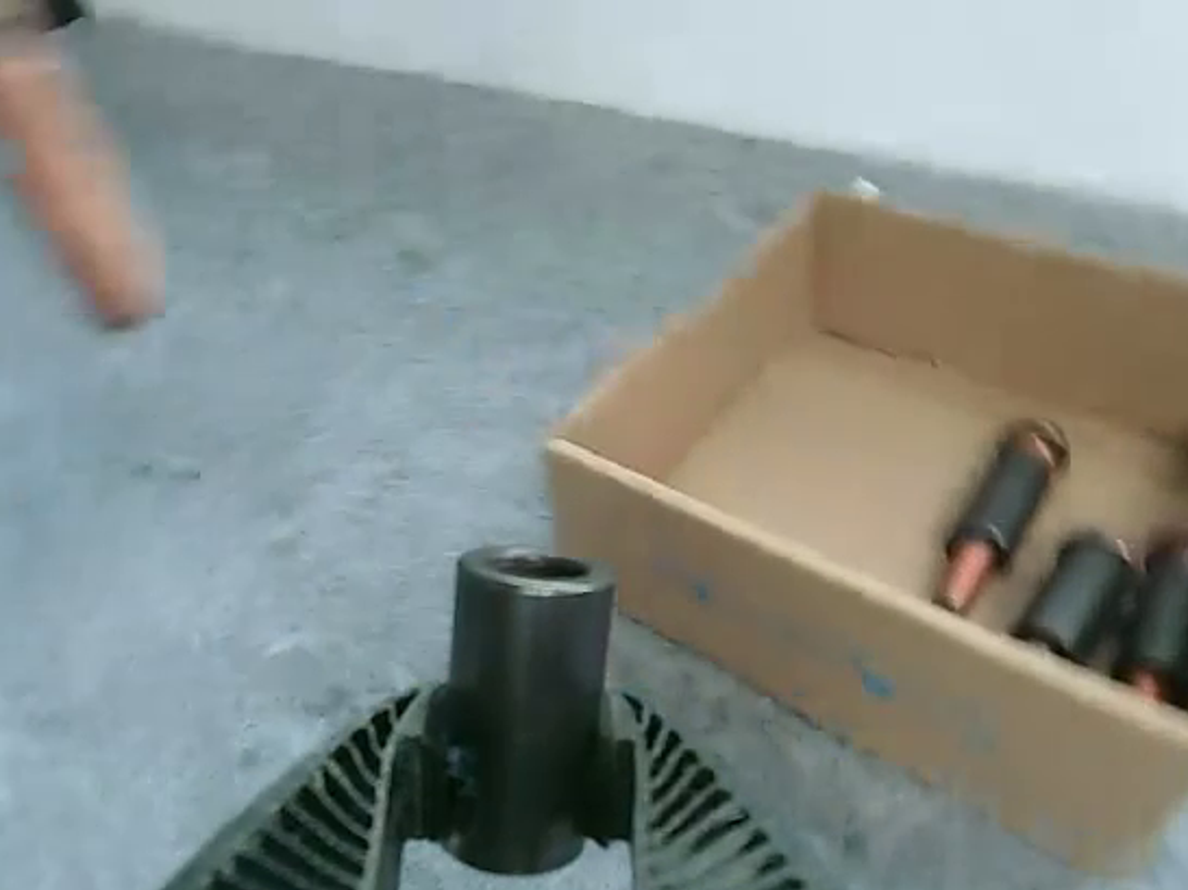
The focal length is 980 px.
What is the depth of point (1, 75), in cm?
9.3
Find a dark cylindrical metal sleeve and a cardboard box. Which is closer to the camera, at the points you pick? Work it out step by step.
Dark cylindrical metal sleeve: at (531, 629), depth ≈ 11.3 cm
Cardboard box: at (769, 473), depth ≈ 30.4 cm
Compare the depths: 11.3 < 30.4
Closer: dark cylindrical metal sleeve
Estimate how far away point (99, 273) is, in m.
0.101
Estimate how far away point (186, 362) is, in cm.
37.3
